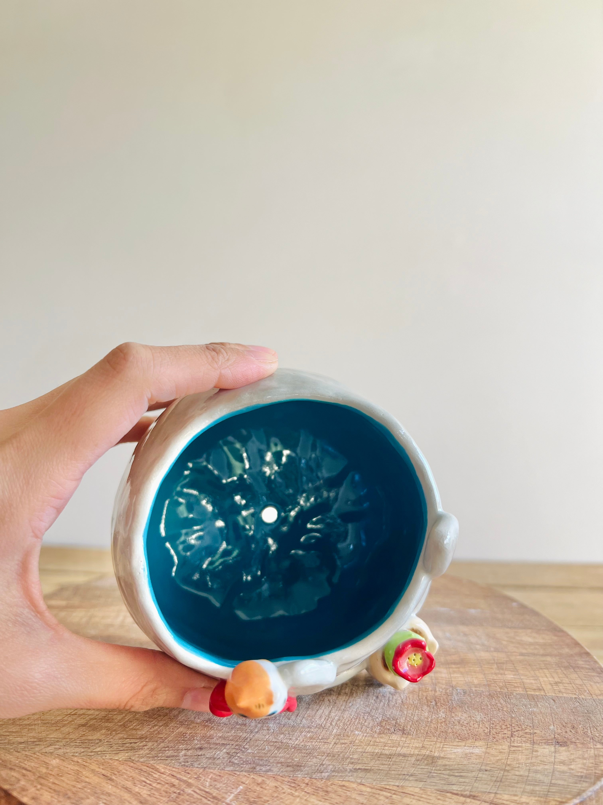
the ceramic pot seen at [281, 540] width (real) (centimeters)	10.7
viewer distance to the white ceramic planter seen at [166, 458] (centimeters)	29.9
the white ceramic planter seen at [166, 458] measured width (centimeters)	10.4
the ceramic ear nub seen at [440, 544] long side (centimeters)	2.1
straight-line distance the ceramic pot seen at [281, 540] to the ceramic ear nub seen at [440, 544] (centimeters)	5.9
